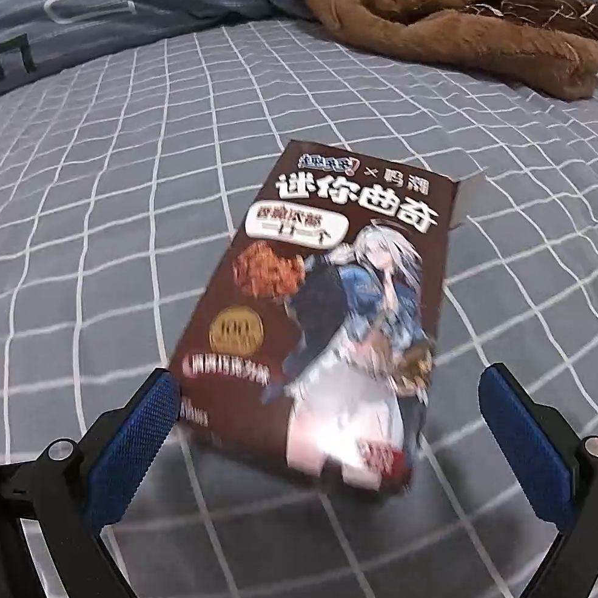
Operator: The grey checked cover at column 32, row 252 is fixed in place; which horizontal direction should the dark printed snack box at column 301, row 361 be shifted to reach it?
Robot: Left.
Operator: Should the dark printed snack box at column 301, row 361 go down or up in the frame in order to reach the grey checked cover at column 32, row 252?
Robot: Up.
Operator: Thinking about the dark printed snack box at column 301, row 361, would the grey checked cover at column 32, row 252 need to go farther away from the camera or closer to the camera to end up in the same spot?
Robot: Closer.
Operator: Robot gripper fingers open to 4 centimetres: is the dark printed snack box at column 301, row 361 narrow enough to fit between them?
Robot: No.
